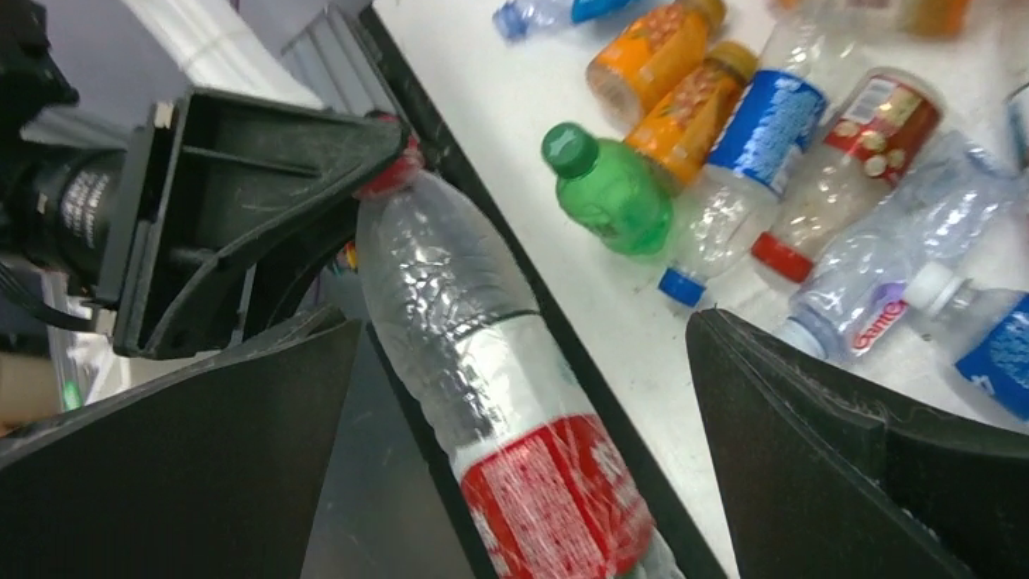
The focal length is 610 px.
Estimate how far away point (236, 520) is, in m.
0.091
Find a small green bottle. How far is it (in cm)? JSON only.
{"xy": [612, 197], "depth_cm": 38.3}
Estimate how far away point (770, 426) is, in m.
0.100
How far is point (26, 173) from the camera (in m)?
0.247
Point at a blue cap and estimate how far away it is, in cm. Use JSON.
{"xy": [682, 289], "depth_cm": 42.4}
